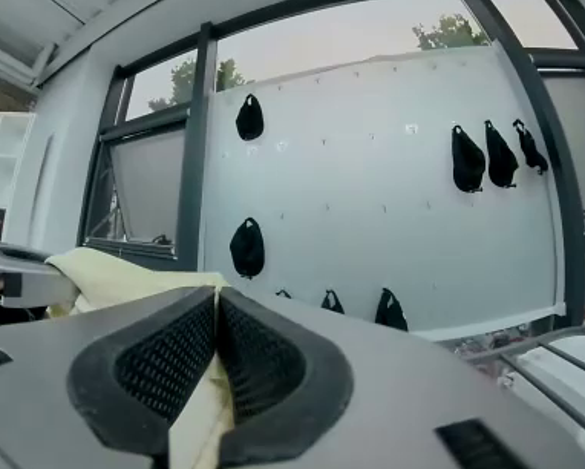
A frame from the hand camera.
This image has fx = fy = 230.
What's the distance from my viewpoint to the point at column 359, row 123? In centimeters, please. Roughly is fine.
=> 96
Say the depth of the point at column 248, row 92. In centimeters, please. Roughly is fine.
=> 105
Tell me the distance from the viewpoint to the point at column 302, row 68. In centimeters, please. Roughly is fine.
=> 103
